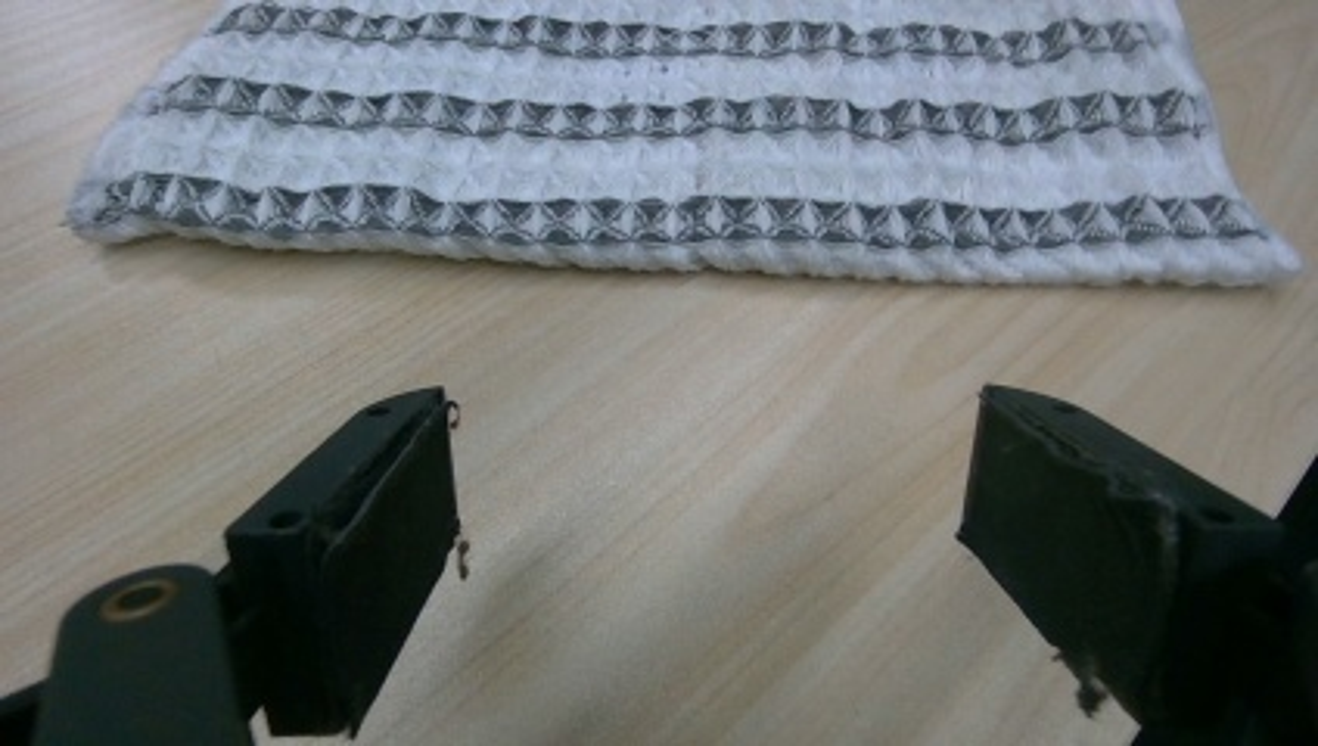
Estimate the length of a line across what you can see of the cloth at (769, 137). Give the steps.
Physical size ≈ 27.8 cm
Edges: (111, 130), (1220, 143)
Apparent size = √((1220 − 111)² + (143 − 130)²) = 1109 px
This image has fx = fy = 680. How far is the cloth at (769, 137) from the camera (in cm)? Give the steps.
Depth = focal length × physical size / apparent size = 680 × 27.8 / 1109 = 17.0 cm
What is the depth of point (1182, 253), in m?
0.151
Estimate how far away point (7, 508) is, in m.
0.122
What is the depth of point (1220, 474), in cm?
13.2
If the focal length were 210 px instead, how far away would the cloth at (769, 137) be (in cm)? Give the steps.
Depth = focal length × physical size / apparent size = 210 × 27.8 / 1109 = 5.3 cm
